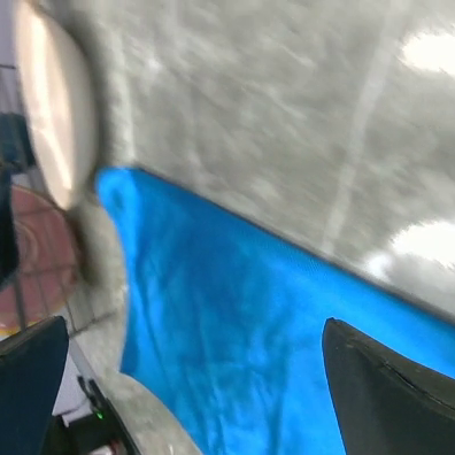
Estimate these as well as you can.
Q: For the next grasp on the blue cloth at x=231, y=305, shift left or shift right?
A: right
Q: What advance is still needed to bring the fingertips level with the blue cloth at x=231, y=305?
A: 9.3cm
